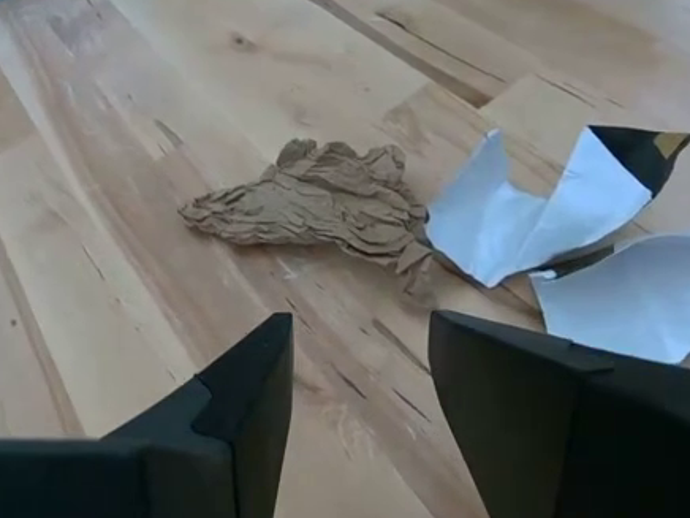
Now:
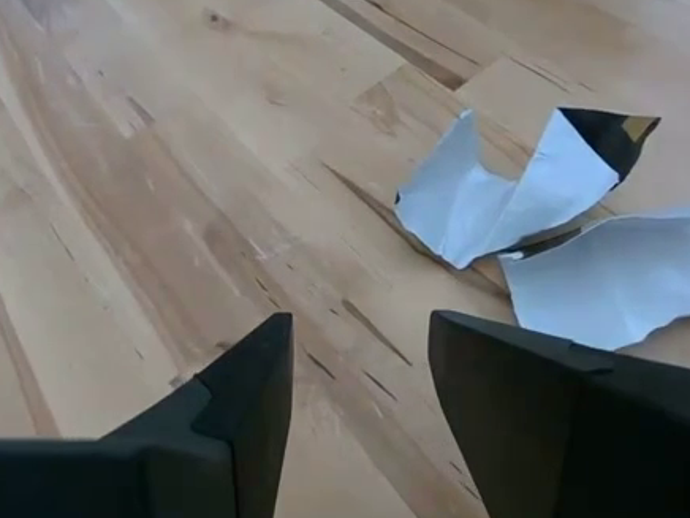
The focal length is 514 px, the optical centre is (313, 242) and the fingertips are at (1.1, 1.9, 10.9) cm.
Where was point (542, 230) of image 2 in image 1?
[574, 248]
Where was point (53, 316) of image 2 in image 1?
[85, 335]
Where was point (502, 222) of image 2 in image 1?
[532, 240]
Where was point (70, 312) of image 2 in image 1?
[102, 332]
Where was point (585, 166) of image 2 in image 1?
[616, 183]
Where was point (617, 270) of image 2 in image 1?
[653, 289]
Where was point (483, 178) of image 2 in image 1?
[512, 196]
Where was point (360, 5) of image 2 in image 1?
[383, 25]
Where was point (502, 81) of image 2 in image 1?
[529, 99]
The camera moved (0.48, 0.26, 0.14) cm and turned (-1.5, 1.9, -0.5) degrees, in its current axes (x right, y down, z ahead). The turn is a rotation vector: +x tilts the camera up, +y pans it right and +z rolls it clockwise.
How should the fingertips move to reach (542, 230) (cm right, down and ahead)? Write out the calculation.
Same point in image 1: (574, 248)
Lens distortion: small
Corrected for the turn = (574, 248) rotated by (1.5, -1.9, 0.5) degrees = (553, 237)
Disparity in x = 553 - 542 = 11 px
Pixels from centre = 553 - 313 = 240 px
Depth = (focal length × move right - pixels from centre × move ahead) / disparity = (514 × 0.48 - 240 × 0.14) / 11 = (246.72 - 33.6) / 11 = 213.12 / 11 = 19.4 cm
Right of the camera = (x - centre x) × depth / focal length = (542 - 313) × 19.4 / 514 = 8.6 cm
Down from the camera = (y - centre y) × depth / focal length = (230 - 242) × 19.4 / 514 = -0.5 cm
Offset = (right, down, depth) - fingertips = (8.6, -0.5, 19.4) - (1.1, 1.9, 10.9) = (7.5, -2.4, 8.5) cm
Between the fingers? no
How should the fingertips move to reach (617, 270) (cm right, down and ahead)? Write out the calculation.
Same point in image 1: (653, 289)
Lens distortion: small
Corrected for the turn = (653, 289) rotated by (1.5, -1.9, 0.5) degrees = (628, 277)
Disparity in x = 628 - 617 = 11 px
Pixels from centre = 628 - 313 = 315 px
Depth = (focal length × move right - pixels from centre × move ahead) / disparity = (514 × 0.48 - 315 × 0.14) / 11 = (246.72 - 44.1) / 11 = 202.62 / 11 = 18.4 cm
Right of the camera ≈ 11.0 cm
Down from the camera ≈ 1.0 cm
Offset = (right, down, depth) - fingertips = (11.0, 1.0, 18.4) - (1.1, 1.9, 10.9) = (9.9, -0.9, 7.5) cm
Between the fingers? no
